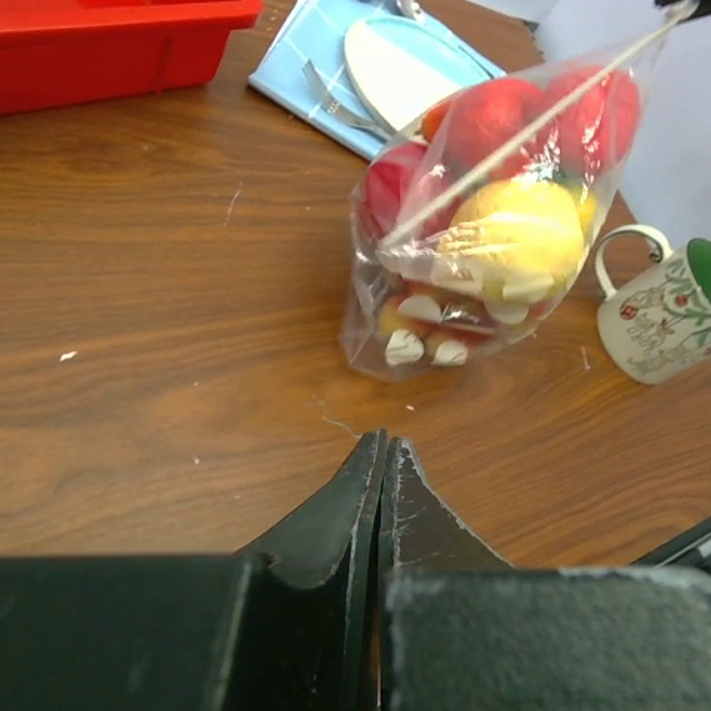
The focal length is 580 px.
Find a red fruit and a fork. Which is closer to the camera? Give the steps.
Red fruit: pixel (488, 114), depth: about 27.2 cm
Fork: pixel (316, 82), depth: about 50.7 cm
Depths: 27.2 < 50.7
Closer: red fruit
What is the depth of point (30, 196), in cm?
33.8
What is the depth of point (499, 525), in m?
0.406
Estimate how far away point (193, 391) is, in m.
0.335
